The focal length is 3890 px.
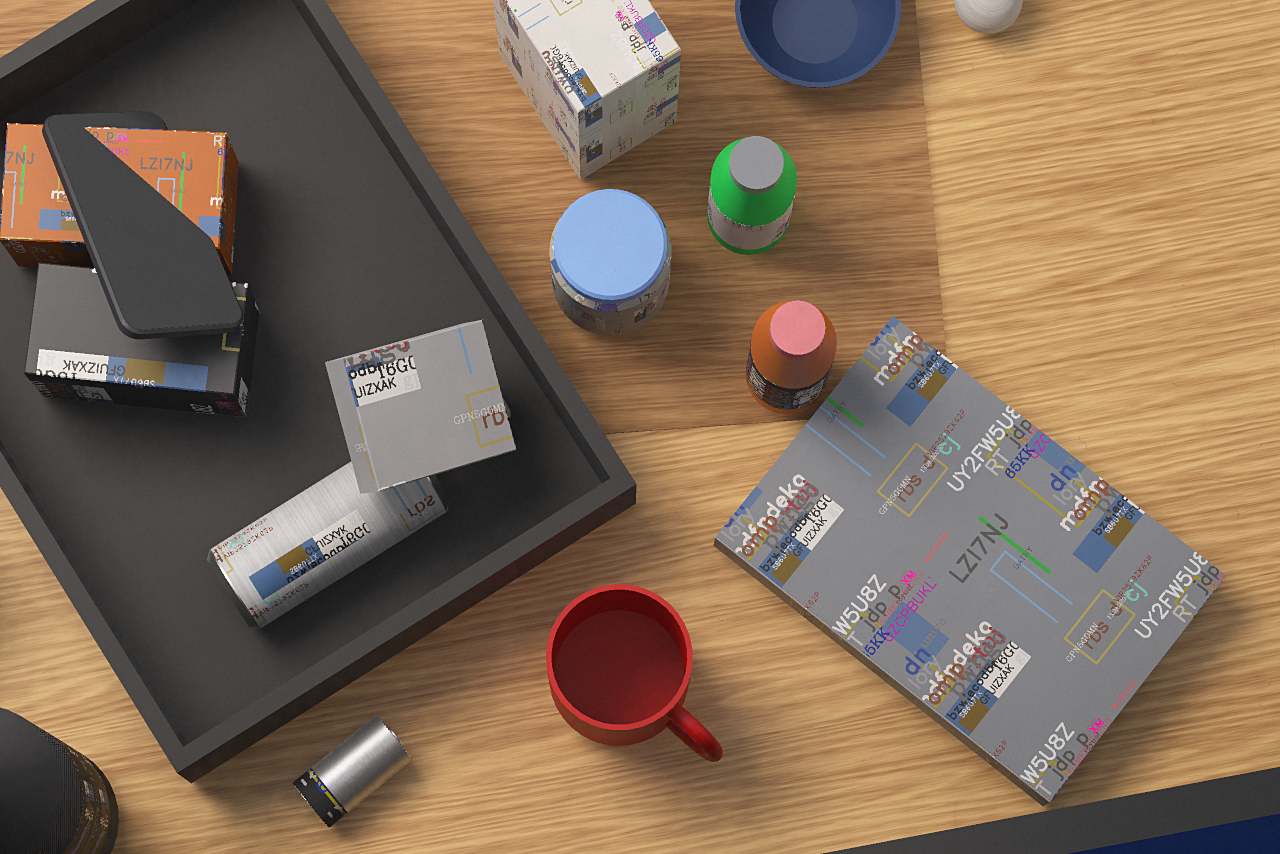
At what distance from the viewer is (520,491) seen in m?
2.238

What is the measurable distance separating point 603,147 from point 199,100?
0.244 meters

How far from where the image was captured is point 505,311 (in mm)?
2182

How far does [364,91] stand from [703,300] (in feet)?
0.764

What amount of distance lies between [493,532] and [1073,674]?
34.1 centimetres

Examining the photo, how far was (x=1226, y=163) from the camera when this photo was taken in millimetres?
2279

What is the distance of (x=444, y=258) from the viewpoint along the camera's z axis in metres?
2.261

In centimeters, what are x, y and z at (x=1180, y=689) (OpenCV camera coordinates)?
(31.0, 15.0, 222.7)

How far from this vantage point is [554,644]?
84.76 inches

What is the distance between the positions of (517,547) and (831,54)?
0.359 metres

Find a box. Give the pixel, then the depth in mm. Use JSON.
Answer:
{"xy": [420, 406], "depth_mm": 2158}

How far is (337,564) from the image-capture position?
7.178 ft

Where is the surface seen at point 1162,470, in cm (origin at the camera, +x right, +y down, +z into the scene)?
(30.2, 2.5, 224.8)

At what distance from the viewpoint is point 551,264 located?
218.3cm

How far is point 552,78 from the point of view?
2.129m
